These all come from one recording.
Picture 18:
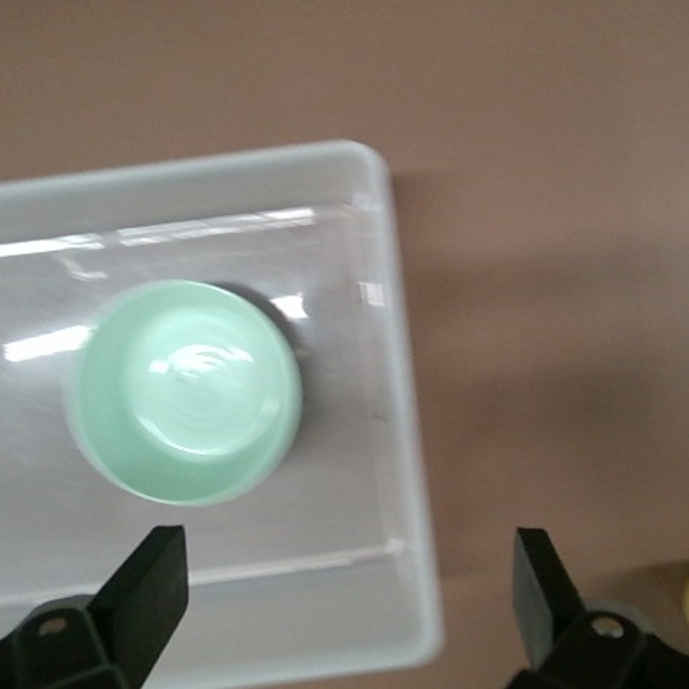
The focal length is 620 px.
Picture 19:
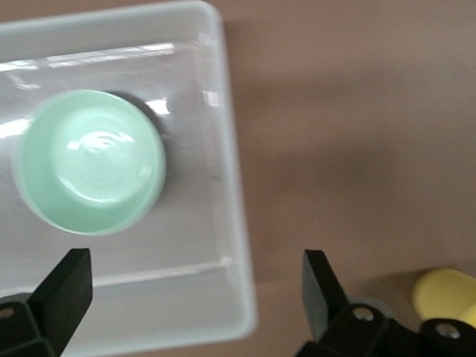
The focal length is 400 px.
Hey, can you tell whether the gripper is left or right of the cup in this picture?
right
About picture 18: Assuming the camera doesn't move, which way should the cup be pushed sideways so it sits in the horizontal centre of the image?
right
